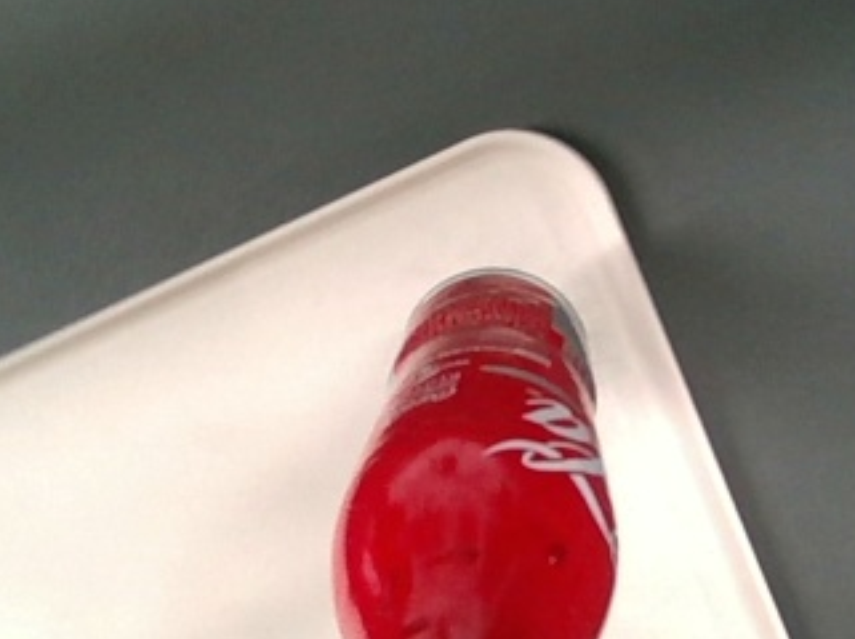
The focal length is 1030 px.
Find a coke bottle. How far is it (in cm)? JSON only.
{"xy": [475, 539], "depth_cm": 15.2}
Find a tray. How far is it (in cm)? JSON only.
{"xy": [35, 592], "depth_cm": 39.6}
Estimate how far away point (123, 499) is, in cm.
38.2
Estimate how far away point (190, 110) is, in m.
0.346
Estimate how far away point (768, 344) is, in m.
0.346
